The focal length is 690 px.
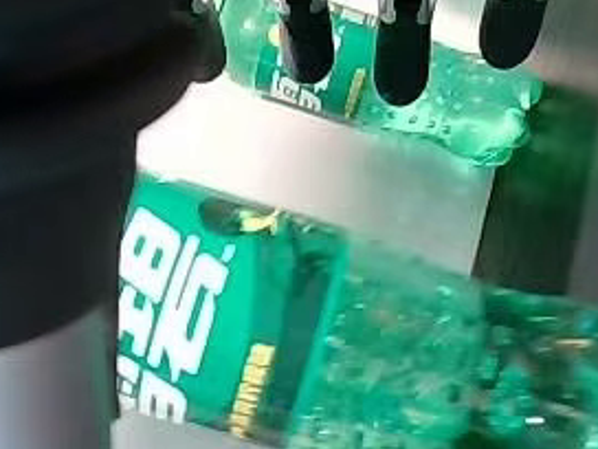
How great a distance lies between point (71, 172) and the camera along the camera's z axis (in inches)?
2.40

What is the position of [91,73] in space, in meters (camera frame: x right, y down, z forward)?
(-0.017, -0.013, 0.058)

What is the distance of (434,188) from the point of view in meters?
0.47

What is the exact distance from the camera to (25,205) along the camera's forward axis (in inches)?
2.40

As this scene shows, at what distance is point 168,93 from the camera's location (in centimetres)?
6.6

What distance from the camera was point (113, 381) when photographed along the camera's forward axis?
0.291 ft

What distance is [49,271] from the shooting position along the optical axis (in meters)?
0.07

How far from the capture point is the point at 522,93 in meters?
0.42

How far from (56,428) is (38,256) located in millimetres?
26

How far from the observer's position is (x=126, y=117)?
2.43 inches

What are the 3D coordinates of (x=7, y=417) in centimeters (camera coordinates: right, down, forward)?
(-3.2, 2.1, 7.5)

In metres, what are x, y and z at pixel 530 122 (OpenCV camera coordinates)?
(0.144, -0.064, 0.435)

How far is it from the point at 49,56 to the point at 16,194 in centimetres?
1.2

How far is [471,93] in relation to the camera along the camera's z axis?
42.1 cm
